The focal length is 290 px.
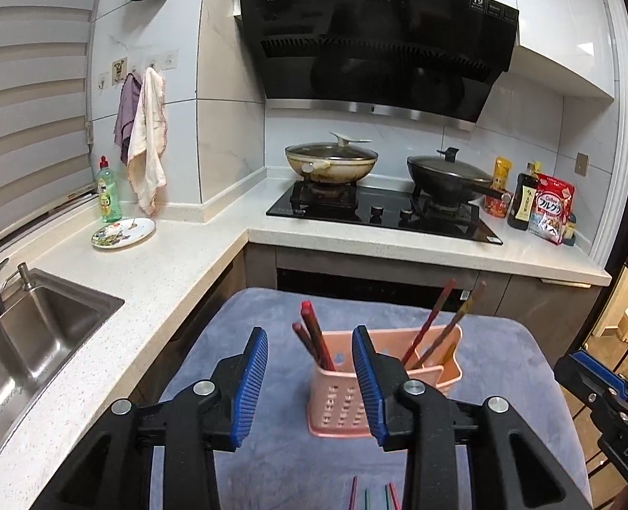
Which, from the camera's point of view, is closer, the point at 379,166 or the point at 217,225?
the point at 217,225

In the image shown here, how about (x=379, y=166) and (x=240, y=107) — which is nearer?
(x=240, y=107)

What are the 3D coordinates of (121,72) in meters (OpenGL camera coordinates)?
(-0.591, 0.569, -0.600)

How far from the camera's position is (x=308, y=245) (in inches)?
30.10

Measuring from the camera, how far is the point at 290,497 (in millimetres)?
246

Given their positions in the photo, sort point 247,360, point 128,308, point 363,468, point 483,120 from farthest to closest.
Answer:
point 483,120 → point 128,308 → point 363,468 → point 247,360

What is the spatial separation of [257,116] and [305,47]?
0.374m

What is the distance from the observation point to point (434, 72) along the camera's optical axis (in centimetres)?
83.6

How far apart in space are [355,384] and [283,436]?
0.480 ft

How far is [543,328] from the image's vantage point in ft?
2.568

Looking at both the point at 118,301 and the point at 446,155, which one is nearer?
the point at 118,301

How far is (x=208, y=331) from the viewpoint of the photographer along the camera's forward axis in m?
0.493

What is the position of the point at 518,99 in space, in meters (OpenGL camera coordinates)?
(0.951, 0.724, -0.926)

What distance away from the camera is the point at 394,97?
3.205 feet

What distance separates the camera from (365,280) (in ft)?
2.640

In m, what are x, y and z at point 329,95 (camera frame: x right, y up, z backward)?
(0.065, 0.641, -1.023)

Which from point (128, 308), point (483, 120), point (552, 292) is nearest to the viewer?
point (128, 308)

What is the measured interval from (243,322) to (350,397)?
29.5cm

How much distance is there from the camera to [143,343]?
0.371 m

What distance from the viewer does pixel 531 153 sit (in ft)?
3.362

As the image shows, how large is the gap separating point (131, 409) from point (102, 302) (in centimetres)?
52.4

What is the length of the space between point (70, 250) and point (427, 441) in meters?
0.913

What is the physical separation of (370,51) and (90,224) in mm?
1143
